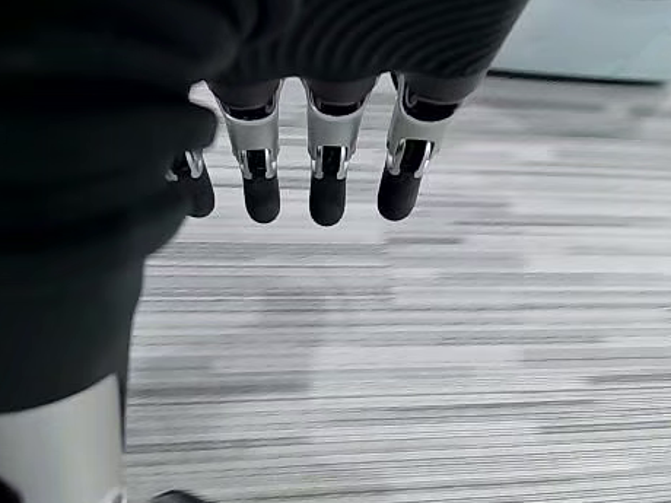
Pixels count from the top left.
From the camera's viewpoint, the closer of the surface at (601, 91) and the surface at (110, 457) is the surface at (110, 457).
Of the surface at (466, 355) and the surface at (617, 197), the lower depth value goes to the surface at (466, 355).
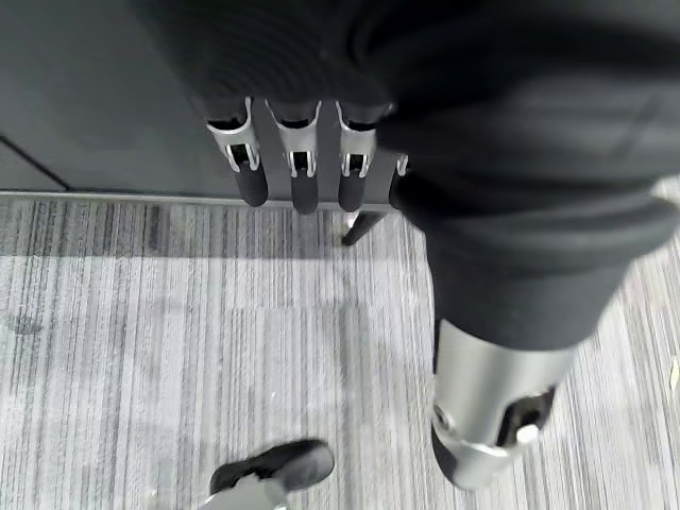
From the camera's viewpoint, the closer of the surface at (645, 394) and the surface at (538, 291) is the surface at (538, 291).
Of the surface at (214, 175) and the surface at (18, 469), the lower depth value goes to the surface at (214, 175).
